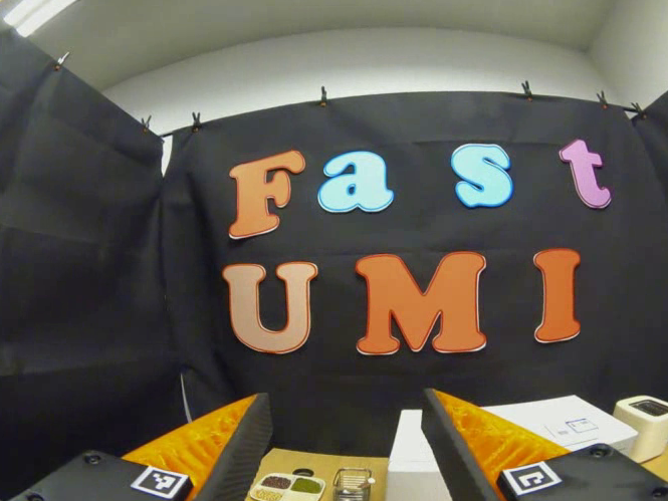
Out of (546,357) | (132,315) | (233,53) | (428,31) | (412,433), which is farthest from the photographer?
(233,53)

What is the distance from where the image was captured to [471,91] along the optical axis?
1061 mm

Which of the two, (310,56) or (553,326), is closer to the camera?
(553,326)

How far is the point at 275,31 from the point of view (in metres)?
2.28

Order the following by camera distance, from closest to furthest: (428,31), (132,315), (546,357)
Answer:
(546,357)
(132,315)
(428,31)

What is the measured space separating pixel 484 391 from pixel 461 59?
2.35 metres

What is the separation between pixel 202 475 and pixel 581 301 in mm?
1022

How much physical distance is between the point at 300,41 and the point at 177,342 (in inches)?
106.67

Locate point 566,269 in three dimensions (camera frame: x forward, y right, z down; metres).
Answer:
(0.770, 0.684, 0.058)

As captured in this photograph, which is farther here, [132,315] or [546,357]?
[132,315]

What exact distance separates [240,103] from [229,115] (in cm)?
120.4

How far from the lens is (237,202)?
1065 mm

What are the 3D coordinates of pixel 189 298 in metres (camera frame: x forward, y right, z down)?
(1.026, -0.503, 0.187)

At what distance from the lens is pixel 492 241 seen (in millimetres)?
851

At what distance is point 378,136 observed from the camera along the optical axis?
1.04 metres

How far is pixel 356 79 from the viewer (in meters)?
2.05

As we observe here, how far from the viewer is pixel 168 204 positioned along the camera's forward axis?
110.7 cm

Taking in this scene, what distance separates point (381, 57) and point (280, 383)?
2.46 m

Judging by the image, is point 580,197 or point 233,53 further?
point 233,53

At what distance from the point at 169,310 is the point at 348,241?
2.228 ft

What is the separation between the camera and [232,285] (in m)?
0.99

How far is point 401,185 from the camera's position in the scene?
3.156ft

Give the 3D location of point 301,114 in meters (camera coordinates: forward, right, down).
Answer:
(1.165, -0.128, -0.609)
